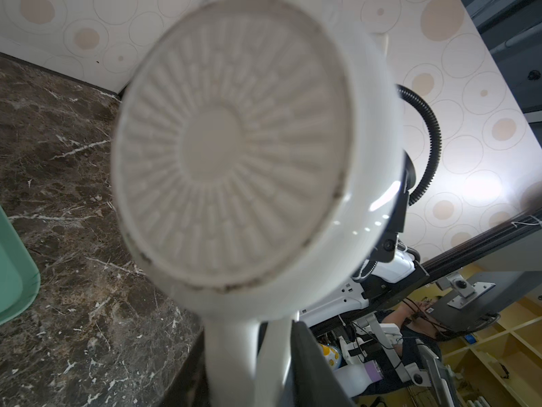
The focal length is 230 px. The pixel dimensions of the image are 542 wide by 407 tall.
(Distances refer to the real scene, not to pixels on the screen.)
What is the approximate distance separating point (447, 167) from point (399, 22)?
0.409m

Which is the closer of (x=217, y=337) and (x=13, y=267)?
(x=217, y=337)

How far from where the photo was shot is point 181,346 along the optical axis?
0.433m

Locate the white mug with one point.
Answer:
[230,147]

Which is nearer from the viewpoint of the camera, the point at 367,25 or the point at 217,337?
the point at 217,337

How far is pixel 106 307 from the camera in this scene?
1.129ft

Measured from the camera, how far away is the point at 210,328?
0.062 m

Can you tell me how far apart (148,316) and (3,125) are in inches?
15.28

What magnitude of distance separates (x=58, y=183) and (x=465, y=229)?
41.36 inches

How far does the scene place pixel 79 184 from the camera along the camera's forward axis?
41.3 cm

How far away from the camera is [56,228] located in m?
0.336

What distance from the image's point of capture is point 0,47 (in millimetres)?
422

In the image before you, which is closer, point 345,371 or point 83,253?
point 83,253

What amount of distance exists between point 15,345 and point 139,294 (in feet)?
0.581

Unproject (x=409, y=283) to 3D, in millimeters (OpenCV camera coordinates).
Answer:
(247, 135, 432)

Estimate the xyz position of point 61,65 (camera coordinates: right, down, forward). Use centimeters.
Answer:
(-53.4, -32.6, 53.6)

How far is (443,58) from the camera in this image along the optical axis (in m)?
0.669

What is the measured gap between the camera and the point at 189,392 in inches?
2.30
